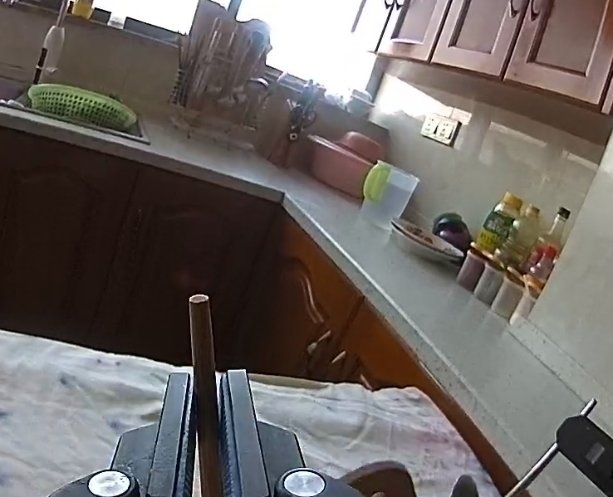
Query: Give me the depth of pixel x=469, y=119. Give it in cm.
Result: Depth: 153.4 centimetres.
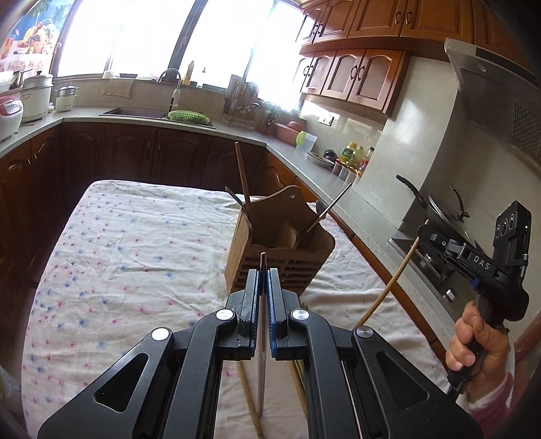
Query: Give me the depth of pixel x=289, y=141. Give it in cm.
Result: Depth: 163.3 centimetres.
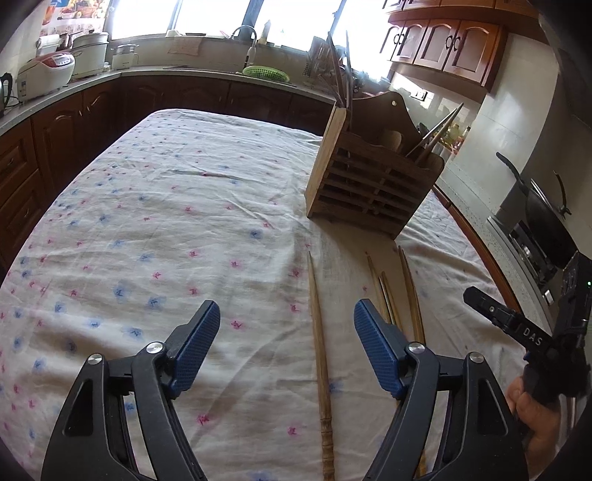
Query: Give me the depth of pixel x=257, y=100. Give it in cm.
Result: Depth: 107.7 centimetres.
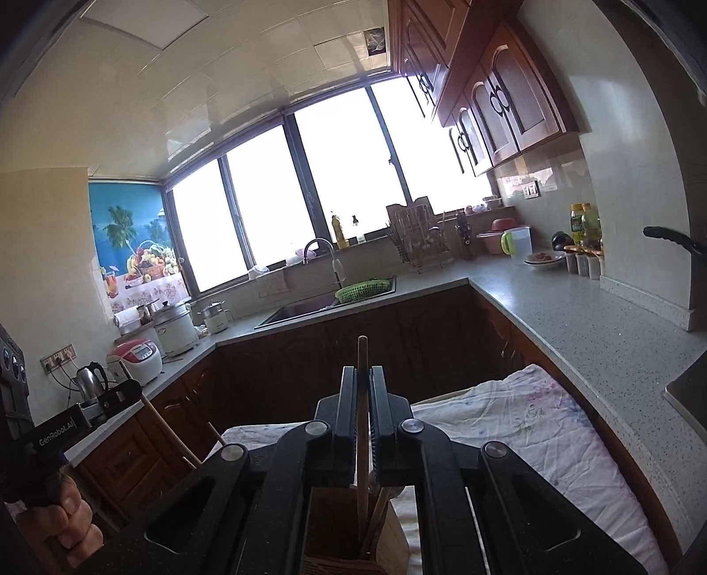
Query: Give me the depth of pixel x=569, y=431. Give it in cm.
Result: Depth: 29.6 centimetres.
